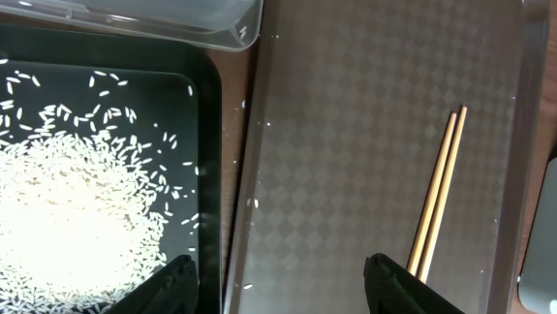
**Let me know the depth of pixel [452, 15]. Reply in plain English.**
Pixel [452, 15] sits 299 millimetres from the camera.

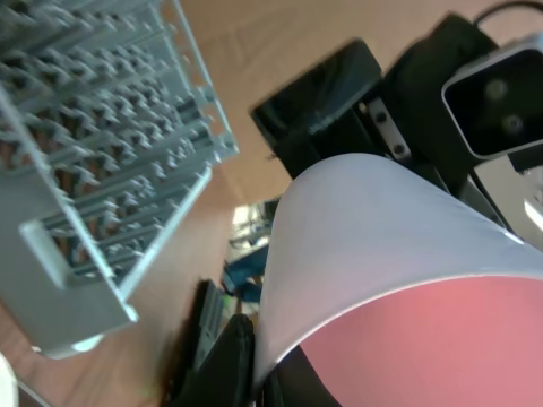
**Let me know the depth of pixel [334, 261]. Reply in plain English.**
Pixel [334, 261] sits 74 millimetres from the camera.

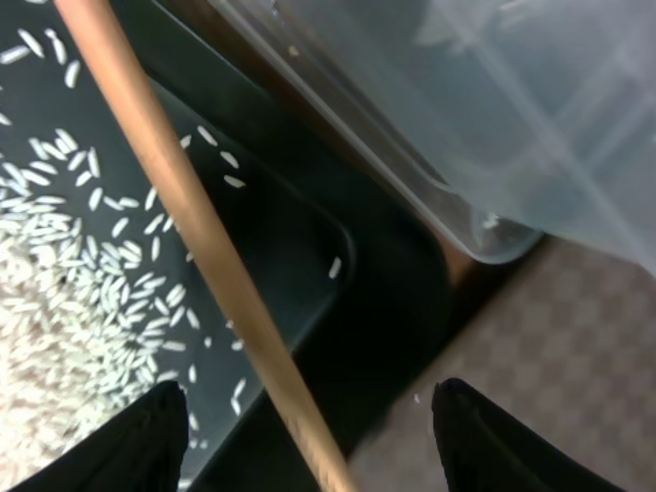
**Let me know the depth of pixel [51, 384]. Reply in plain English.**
Pixel [51, 384] sits 123 millimetres from the camera.

